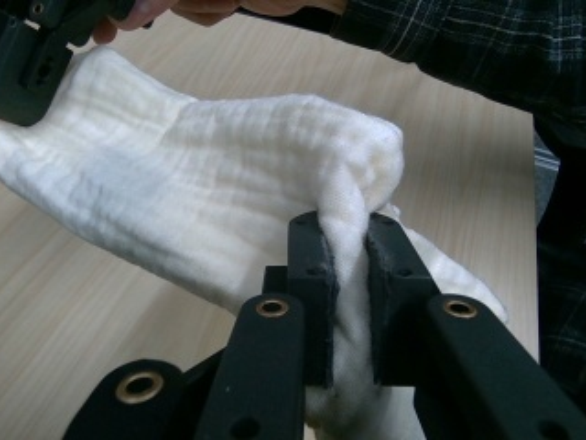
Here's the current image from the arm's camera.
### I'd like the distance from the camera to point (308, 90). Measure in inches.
~17.1 inches

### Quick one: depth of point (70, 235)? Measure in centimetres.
~31.1 centimetres

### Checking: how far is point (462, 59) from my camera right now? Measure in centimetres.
~23.6 centimetres

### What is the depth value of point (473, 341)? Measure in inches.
~2.4 inches

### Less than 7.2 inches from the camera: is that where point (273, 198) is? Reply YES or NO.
YES

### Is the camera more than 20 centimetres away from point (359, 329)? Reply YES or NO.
NO

